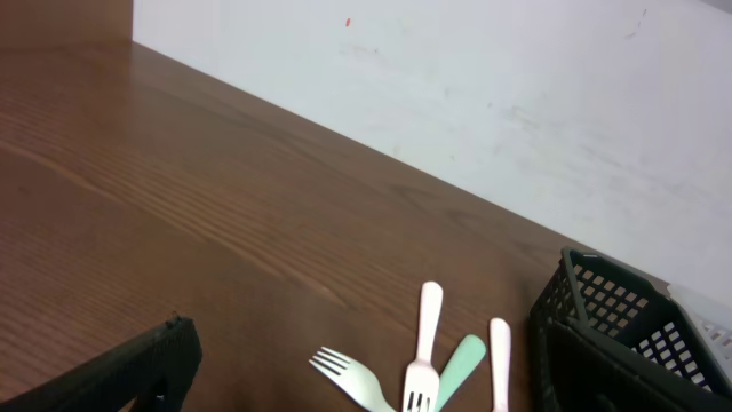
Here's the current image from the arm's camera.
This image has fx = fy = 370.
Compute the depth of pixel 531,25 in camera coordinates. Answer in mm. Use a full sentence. In this image, the depth of pixel 531,25 is roughly 477 millimetres.
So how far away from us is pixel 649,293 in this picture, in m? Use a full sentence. Along the camera's viewing axis, pixel 649,293 is 0.343 metres out.
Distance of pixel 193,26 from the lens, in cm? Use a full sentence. Seen from the camera, pixel 193,26 lies at a depth of 60.1 centimetres.
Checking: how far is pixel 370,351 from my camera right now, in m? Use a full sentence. Pixel 370,351 is at a depth of 0.304 metres.
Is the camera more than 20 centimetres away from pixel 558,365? No.
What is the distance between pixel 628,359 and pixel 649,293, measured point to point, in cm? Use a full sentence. The distance of pixel 628,359 from pixel 649,293 is about 34.8 centimetres.
